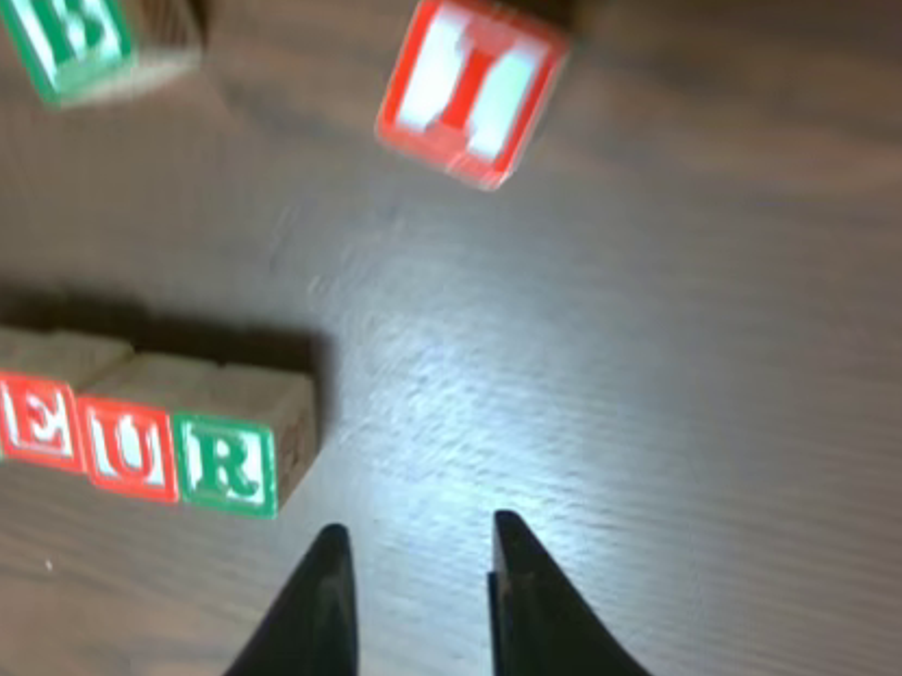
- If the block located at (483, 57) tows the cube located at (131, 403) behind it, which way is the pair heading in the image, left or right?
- Right
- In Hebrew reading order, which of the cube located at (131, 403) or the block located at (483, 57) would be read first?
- The block
